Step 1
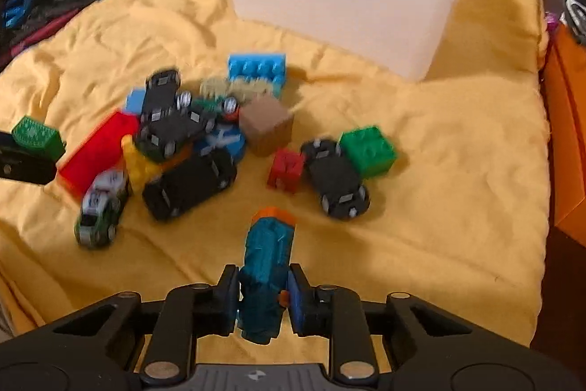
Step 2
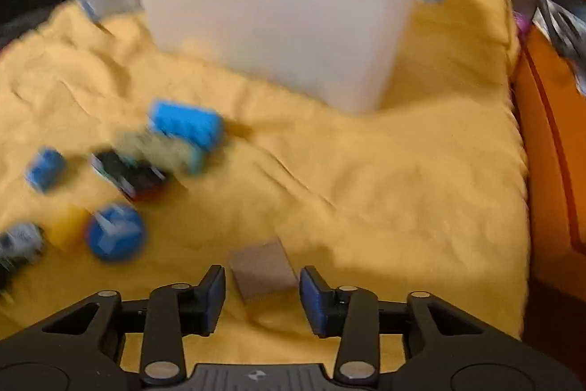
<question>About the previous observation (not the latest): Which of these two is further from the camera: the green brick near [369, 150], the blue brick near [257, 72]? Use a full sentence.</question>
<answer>Between the green brick near [369, 150] and the blue brick near [257, 72], the object deeper in the scene is the blue brick.</answer>
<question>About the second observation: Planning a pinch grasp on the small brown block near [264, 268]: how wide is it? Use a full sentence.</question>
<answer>Edge to edge, the small brown block near [264, 268] spans 3 cm.</answer>
